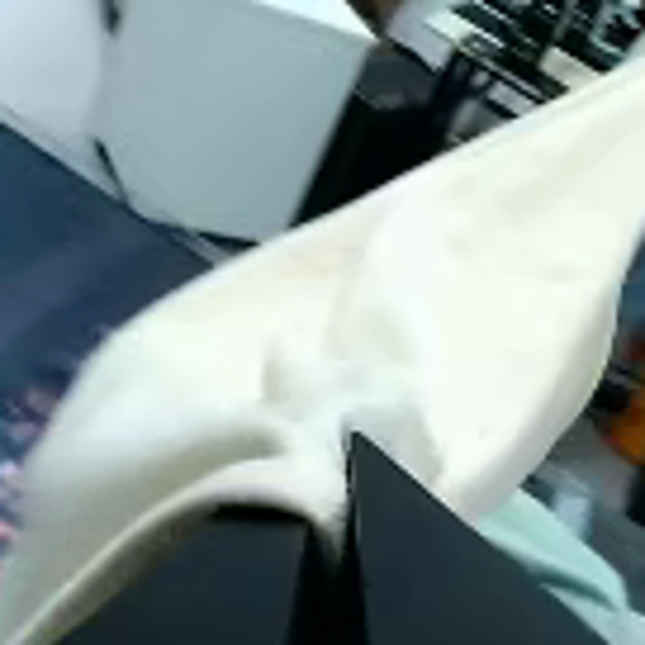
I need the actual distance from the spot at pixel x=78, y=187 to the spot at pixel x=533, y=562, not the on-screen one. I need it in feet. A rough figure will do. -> Approximately 2 feet
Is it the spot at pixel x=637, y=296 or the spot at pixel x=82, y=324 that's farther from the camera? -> The spot at pixel x=637, y=296
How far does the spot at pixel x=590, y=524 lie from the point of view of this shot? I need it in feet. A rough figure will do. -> Approximately 4 feet
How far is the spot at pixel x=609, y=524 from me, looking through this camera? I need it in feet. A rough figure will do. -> Approximately 4 feet
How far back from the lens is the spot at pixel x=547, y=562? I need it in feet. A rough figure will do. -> Approximately 3 feet
